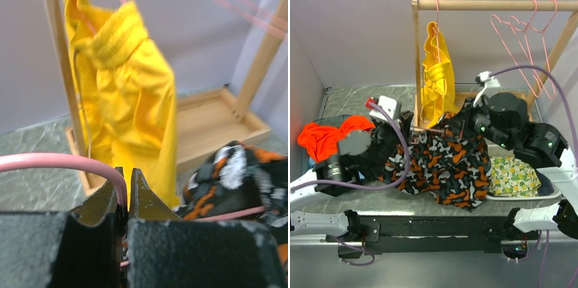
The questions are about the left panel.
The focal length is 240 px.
[request] Note to self: check how much farther the spot at pixel x=239, y=15 is from the camera than the spot at pixel x=261, y=173.
[reply] About 60.7 cm
[request] The spot at pixel x=42, y=198 closer than the spot at pixel x=257, y=154?
[reply] No
[request] Which sits in front relative to the camera, the spot at pixel x=50, y=178 or the spot at pixel x=278, y=105?
[reply] The spot at pixel x=50, y=178
[request] Say the depth of the spot at pixel x=30, y=23.
[reply] About 54.7 cm
